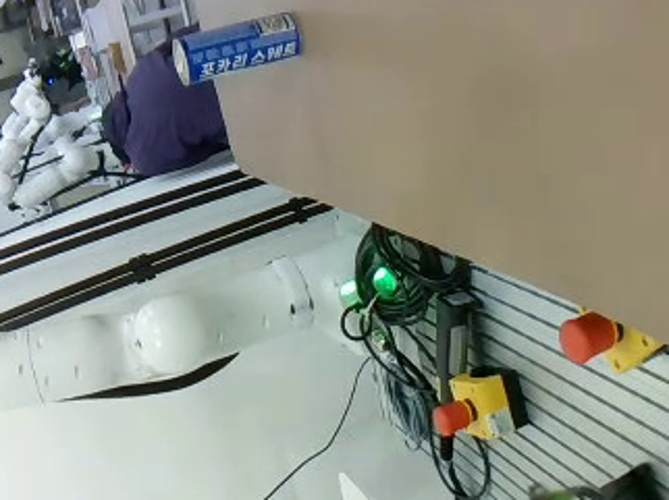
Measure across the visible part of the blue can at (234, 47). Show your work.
Physical span ≈ 14.0 cm
Opposite edges: (175, 64), (299, 30)
Span in the image = √((299 - 175)² + (64 - 30)²) = 129 px
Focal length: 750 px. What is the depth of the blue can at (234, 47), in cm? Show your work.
Depth = focal length · physical span / span in the image = 750 · 14.0 / 129 = 81.4 cm
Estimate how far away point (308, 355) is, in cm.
190.5
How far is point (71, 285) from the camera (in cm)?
167.4
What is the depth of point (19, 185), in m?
2.940
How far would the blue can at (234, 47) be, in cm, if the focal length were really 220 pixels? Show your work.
Depth = focal length · physical span / span in the image = 220 · 14.0 / 129 = 23.9 cm
